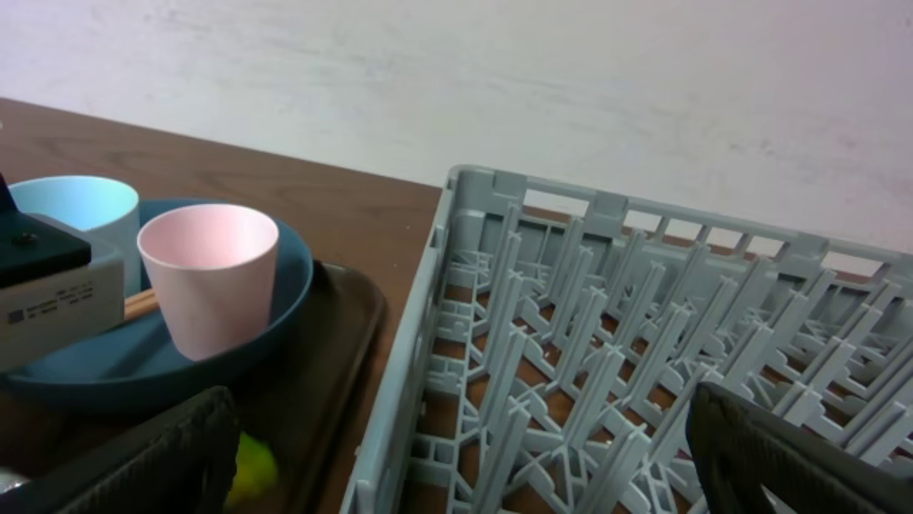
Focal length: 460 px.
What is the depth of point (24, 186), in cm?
27.8
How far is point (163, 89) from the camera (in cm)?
58.4
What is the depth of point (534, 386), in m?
0.32
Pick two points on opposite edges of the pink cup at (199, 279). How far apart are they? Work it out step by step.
Physical span ≈ 6.9 cm
Opposite edges: (156, 296), (276, 251)
Span in pixels = √((276 − 156)² + (296 − 251)²) = 128 px
